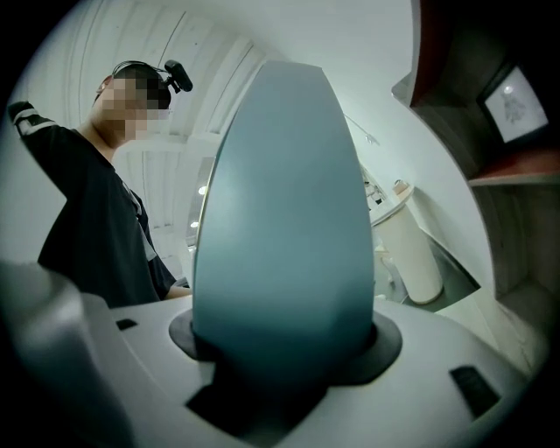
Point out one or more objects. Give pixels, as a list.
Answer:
- shelf [516, 167]

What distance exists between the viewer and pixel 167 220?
91.24 inches

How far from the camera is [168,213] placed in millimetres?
2189

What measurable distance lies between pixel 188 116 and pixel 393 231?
229.0cm

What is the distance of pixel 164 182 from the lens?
1.62 meters

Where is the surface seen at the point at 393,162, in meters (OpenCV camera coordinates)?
(1.087, -0.589, 0.997)

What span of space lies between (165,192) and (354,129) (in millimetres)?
2962

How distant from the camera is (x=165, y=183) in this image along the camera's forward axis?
165.8 centimetres

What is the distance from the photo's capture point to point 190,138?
1.21 metres

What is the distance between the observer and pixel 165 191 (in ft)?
5.79

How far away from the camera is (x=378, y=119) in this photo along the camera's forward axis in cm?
62.0

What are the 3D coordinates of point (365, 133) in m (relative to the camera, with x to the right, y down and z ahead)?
(0.882, -0.943, 1.103)

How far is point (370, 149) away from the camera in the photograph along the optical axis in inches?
55.62
